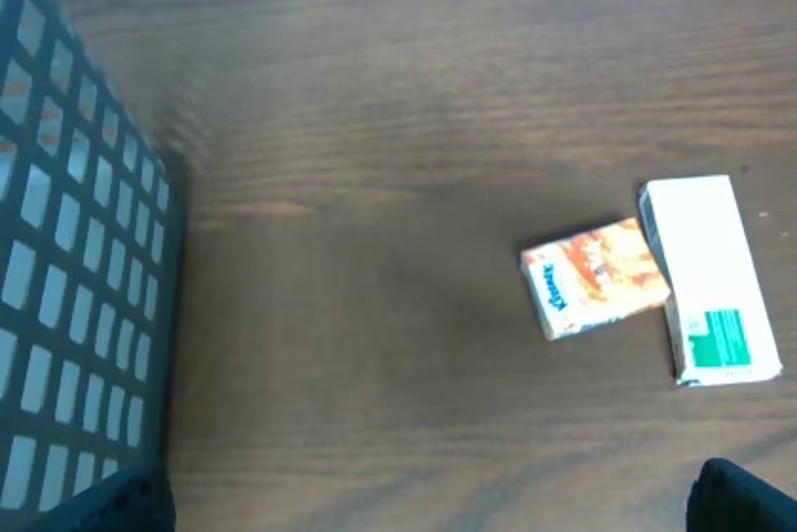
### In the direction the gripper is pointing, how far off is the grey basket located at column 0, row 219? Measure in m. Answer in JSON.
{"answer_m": 0.151}

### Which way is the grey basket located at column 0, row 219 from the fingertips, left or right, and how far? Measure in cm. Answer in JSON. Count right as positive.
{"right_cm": -16.6}

